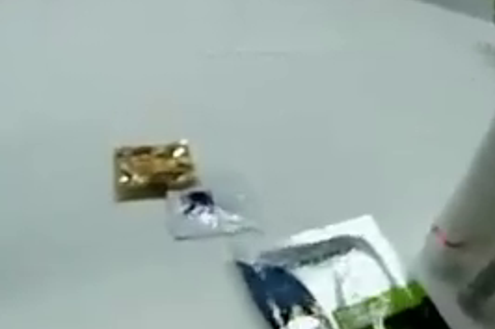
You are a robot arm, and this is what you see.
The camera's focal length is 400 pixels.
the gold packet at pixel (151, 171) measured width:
65 mm.
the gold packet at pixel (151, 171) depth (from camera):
304 mm.
